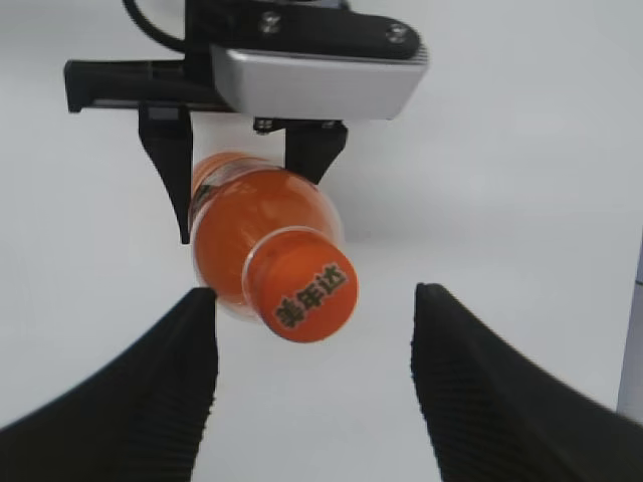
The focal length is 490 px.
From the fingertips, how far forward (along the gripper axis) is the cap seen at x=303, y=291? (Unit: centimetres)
about 1.8 cm
